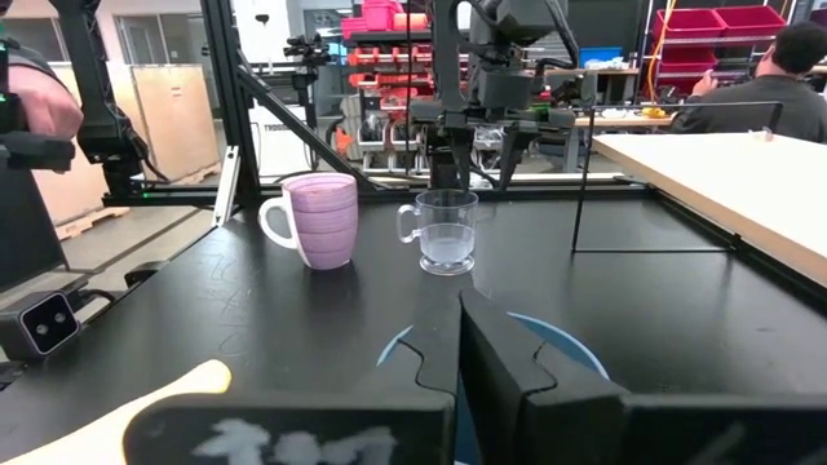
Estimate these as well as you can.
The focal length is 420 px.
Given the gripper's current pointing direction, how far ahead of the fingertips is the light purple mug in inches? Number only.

14.2

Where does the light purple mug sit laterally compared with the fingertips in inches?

left 4.7

